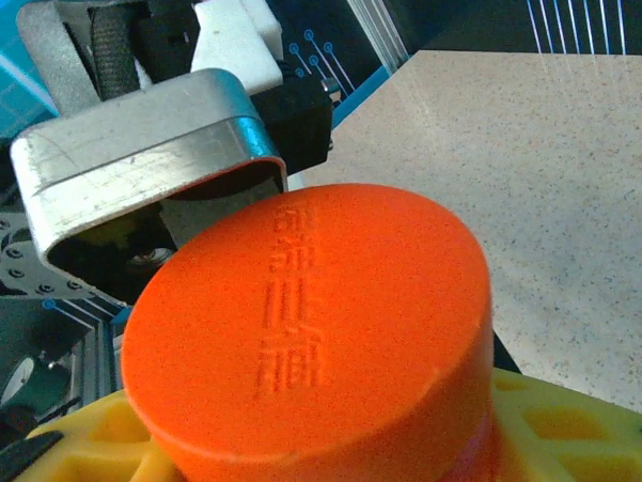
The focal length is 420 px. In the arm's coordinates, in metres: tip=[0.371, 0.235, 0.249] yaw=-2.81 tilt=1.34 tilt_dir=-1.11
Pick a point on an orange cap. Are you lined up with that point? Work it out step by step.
Orange cap: at (310, 342)
Where the gripper would land if lowered vertically: (349, 385)
Error right in the picture ≈ 0.017 m, after correcting for the viewing angle (in raw pixels, the point is left of the landing spot)
Error up in the picture ≈ -0.016 m, after correcting for the viewing angle (in raw pixels, the point is above the landing spot)
Picture right, in the arm's axes = (cos(yaw), sin(yaw)) = (cos(-2.81), sin(-2.81)) = (-0.946, -0.326)
Picture up, in the arm's axes = (-sin(yaw), cos(yaw)) = (0.326, -0.946)
Move = error right × picture right + error up × picture up = 0.017 × (-0.946, -0.326) + (-0.016) × (0.326, -0.946) = (-0.021, 0.010) m
Goal = tip + move = (0.371, 0.235) + (-0.021, 0.010) = (0.350, 0.245) m
Length of the move = √((-0.021)² + 0.010²) = 0.023 m
Lined up (within 0.02 m)? 0.023 ≥ 0.02, so no
